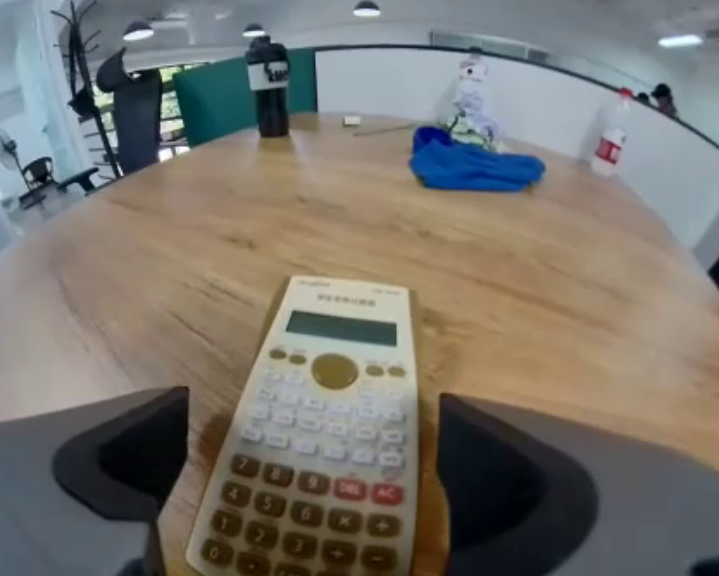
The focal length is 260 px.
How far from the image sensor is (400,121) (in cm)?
65.6

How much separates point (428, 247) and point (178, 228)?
23.8cm

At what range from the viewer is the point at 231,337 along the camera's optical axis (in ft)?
0.452

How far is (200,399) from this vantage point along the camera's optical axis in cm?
10.9

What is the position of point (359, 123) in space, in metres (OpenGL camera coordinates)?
(0.012, 0.412, -0.589)

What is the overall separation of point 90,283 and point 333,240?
21.7cm

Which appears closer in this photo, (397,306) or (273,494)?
(273,494)

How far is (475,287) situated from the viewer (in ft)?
0.611

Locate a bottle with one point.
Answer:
(607, 142)

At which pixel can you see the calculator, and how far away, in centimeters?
[325, 440], 9.6 centimeters

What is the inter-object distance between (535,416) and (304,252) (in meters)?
0.176

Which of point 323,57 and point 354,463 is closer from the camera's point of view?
point 354,463

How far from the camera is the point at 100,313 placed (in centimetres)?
13.2

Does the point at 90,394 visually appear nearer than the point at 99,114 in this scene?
Yes

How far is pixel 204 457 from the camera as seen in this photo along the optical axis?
0.297ft

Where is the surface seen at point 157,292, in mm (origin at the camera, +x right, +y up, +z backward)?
(-145, -5, -154)

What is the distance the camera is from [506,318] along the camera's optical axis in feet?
0.547

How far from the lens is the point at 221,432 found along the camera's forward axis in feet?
0.329

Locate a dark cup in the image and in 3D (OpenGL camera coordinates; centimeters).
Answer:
(269,64), at (-15.3, 42.6, -37.6)

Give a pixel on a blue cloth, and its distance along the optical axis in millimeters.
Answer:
(471, 164), 347 millimeters

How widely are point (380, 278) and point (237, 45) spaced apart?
274.72 inches
